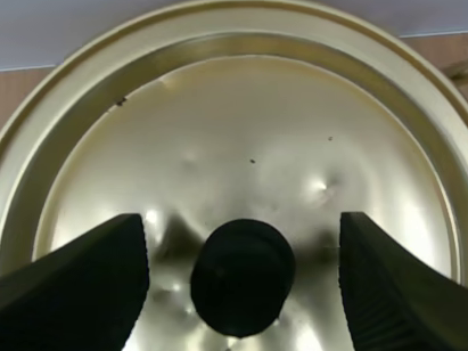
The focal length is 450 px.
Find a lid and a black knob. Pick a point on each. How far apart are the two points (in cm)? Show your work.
Lid: at (261, 132), depth ≈ 14.2 cm
Black knob: at (243, 279), depth ≈ 11.2 cm
Difference in the image plane ≈ 3.7 cm
Depth difference = 14.2 − 11.2 = 3.0 cm
Straight-line distance = √(difference in the image plane² + depth difference²) = √(3.7² + 3.0²) = 4.8 cm
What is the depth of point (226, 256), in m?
0.113
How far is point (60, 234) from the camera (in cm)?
14.0
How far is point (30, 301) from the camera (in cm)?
7.3
